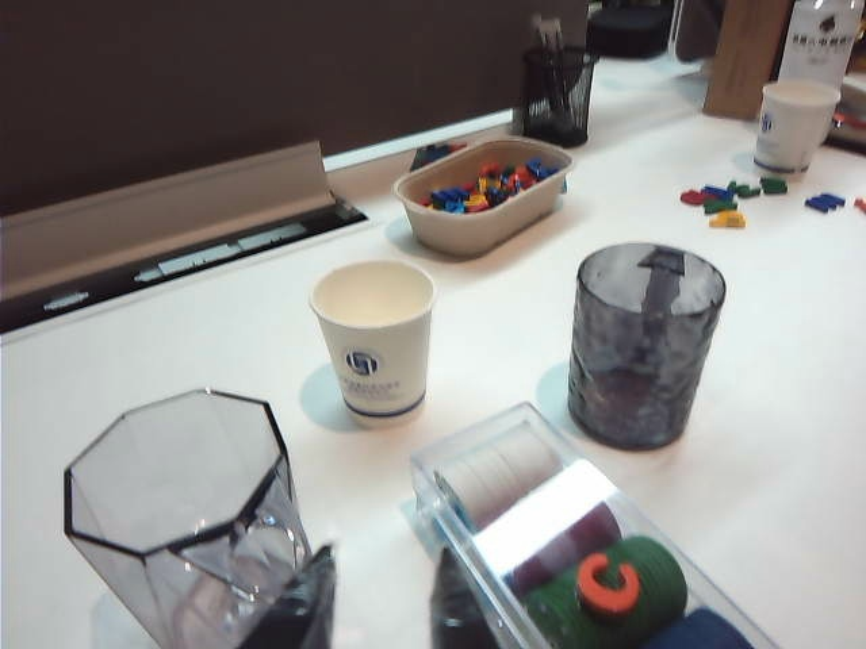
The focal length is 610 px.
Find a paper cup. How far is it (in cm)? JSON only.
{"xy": [372, 340], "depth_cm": 32.9}
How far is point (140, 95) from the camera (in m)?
0.564
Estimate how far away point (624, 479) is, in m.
0.344
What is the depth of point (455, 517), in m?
0.283
